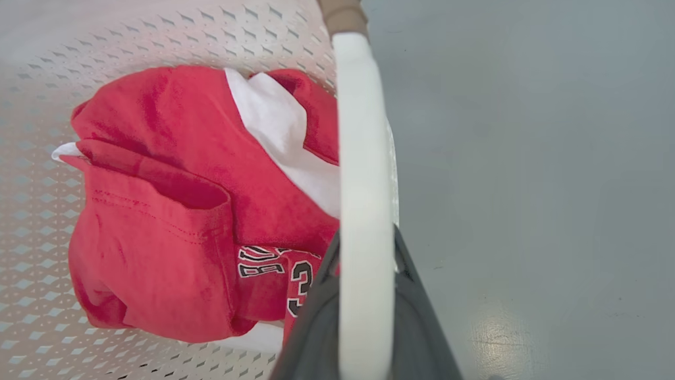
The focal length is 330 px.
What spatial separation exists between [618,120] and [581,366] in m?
0.160

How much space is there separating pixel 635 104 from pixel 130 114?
1.026ft

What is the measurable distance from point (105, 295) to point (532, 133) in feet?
0.968

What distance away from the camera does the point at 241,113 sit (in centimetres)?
17.2

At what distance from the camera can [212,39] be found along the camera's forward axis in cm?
15.9

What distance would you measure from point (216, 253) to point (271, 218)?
0.034 m

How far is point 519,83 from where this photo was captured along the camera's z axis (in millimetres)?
213

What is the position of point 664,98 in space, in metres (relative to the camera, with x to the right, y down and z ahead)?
(0.207, -0.058, 0.179)

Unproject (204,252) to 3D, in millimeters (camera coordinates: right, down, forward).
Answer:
(-69, 33, 175)

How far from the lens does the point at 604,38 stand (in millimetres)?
194

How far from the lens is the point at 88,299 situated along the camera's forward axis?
212 millimetres

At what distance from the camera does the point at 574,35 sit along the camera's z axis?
7.91 inches

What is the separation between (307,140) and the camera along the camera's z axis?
177 millimetres

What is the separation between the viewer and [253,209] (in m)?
0.178

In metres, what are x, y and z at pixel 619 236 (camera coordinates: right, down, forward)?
(0.181, 0.030, 0.190)

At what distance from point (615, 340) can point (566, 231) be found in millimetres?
73

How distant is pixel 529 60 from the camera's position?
0.211 m

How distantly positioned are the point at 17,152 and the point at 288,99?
18.0 centimetres
